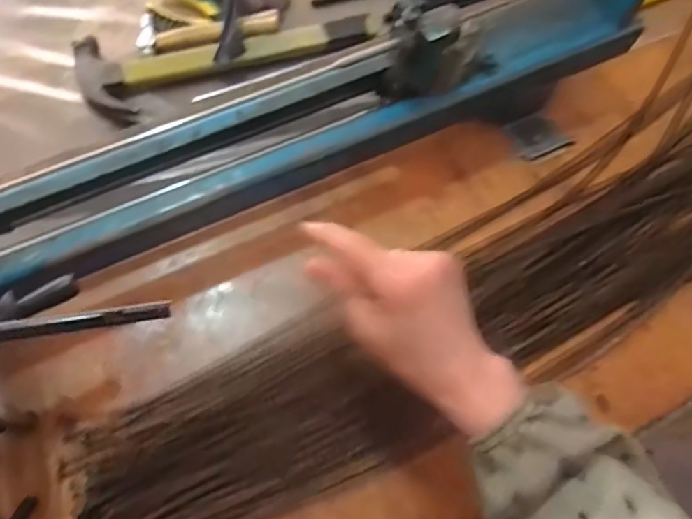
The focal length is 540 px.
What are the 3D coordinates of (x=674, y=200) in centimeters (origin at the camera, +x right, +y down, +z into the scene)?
(30.6, -5.7, 55.2)

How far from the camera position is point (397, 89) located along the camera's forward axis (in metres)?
0.489

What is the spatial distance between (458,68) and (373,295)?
0.255m

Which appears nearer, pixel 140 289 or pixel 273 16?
pixel 140 289

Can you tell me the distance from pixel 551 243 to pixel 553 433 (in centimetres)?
24.4

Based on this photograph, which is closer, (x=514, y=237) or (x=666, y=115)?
(x=514, y=237)

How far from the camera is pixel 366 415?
1.426 feet

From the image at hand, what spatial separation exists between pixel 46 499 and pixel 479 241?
41.7 cm

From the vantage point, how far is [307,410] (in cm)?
43.4

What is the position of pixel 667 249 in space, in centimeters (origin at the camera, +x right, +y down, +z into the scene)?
(28.4, -1.1, 52.4)

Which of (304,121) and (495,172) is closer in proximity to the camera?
(304,121)

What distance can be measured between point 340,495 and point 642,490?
201 millimetres

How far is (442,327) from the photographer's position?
32.5 cm

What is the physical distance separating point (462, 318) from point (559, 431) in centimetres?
7.8

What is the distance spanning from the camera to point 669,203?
54.8 cm

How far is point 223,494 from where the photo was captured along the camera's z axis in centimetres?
40.9

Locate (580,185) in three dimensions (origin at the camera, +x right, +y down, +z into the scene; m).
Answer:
(0.224, -0.073, 0.556)

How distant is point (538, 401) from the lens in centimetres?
33.4

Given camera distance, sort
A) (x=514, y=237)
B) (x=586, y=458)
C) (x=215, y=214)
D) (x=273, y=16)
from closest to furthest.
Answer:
(x=586, y=458), (x=215, y=214), (x=514, y=237), (x=273, y=16)

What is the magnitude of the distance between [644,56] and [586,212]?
0.811 ft

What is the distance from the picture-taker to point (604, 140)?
0.590 metres

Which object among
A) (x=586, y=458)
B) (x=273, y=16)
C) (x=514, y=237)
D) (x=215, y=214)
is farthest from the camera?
(x=273, y=16)

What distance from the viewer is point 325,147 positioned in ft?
1.489
